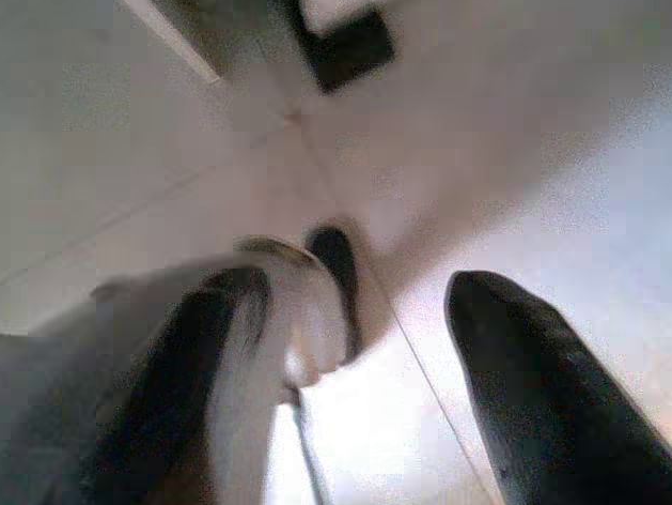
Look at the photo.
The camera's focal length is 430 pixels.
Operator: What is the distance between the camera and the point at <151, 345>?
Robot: Depth: 7.3 centimeters.
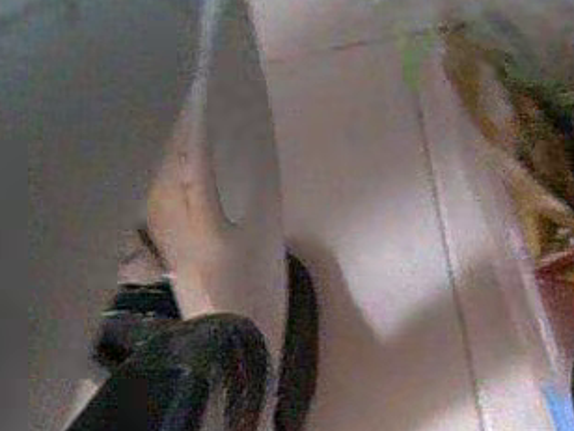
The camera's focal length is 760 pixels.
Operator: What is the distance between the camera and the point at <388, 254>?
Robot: Depth: 58.6 centimeters.
